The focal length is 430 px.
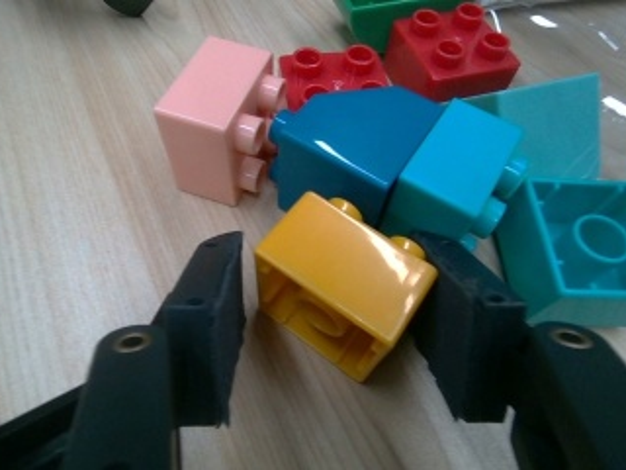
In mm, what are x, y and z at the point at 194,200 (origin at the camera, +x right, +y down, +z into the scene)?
(-35, -10, 124)

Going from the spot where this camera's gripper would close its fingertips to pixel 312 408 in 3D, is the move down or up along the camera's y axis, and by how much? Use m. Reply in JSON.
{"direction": "down", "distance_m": 0.034}

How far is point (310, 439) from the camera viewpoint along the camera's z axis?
9.6cm

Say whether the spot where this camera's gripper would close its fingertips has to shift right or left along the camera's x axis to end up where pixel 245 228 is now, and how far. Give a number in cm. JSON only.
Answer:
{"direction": "left", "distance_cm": 2.2}

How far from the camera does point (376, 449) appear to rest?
0.316 ft

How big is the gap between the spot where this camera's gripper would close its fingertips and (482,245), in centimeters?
4.3

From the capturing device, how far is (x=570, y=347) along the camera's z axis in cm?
6.3

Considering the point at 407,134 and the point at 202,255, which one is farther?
the point at 407,134

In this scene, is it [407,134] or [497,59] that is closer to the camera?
[407,134]

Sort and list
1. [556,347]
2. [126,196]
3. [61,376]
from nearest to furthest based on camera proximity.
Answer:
[556,347], [61,376], [126,196]

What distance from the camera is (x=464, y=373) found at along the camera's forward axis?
0.071 metres

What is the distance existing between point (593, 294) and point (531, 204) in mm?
24

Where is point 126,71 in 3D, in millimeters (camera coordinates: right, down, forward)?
(-68, -59, 150)

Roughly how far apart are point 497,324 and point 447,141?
0.050m

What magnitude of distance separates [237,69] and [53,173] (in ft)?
0.218

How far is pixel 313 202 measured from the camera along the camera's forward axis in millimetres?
81

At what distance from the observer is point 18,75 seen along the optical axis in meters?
0.145

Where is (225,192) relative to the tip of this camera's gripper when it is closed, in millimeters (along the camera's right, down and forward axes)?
(-27, -18, 6)

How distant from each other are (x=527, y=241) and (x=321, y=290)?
0.061 meters

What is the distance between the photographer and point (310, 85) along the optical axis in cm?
12.2

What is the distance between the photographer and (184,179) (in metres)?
0.119

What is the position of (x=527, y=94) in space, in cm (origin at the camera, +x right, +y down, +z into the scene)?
(5.7, -3.7, 11.6)

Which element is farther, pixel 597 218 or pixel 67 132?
pixel 67 132

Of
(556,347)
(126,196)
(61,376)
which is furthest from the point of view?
(126,196)

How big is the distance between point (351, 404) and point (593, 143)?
98 millimetres

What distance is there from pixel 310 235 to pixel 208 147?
43mm

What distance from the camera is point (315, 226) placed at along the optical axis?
0.259 ft
